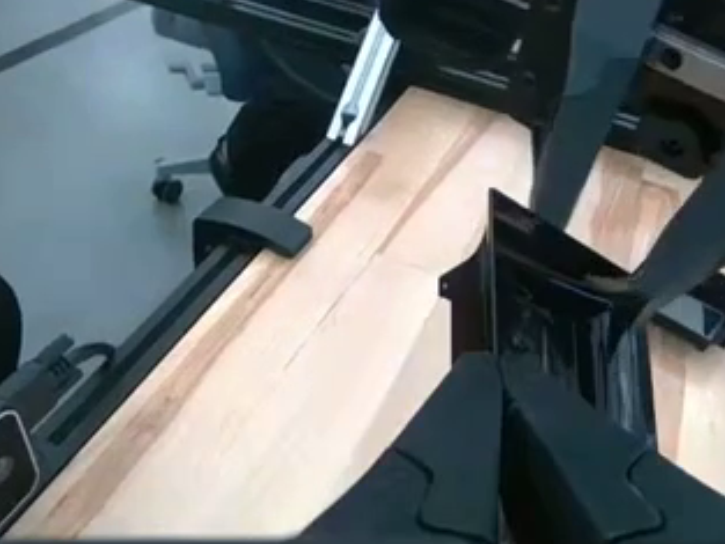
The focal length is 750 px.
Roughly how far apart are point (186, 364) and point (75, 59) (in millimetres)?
2225

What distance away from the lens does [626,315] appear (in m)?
0.142

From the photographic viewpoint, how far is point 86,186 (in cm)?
181.6

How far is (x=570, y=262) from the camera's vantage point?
14.2cm

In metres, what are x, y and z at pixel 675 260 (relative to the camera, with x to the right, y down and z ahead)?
(0.074, -0.003, 0.171)

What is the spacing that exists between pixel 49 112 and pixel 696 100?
7.025 ft

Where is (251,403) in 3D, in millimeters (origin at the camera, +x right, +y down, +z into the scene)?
(-50, 60, 352)

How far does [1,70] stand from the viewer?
224.6 centimetres

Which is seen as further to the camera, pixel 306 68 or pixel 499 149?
pixel 306 68

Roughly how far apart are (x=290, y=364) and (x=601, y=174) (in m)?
0.286

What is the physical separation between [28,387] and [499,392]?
0.797 feet

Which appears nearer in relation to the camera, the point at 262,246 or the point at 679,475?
the point at 679,475

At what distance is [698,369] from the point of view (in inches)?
15.24

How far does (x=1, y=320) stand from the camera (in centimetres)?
74.3

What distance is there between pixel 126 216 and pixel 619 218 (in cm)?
143.2

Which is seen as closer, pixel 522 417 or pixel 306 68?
pixel 522 417

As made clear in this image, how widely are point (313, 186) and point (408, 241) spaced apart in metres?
0.079

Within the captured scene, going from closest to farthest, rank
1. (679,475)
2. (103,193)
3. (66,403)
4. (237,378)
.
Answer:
(679,475), (66,403), (237,378), (103,193)

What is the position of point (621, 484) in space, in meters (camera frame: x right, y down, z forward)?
(0.023, 0.019, 0.066)

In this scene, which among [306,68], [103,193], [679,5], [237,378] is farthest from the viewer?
[103,193]

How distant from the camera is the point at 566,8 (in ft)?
0.595

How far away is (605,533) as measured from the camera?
0.059 meters

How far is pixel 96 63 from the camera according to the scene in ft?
7.621
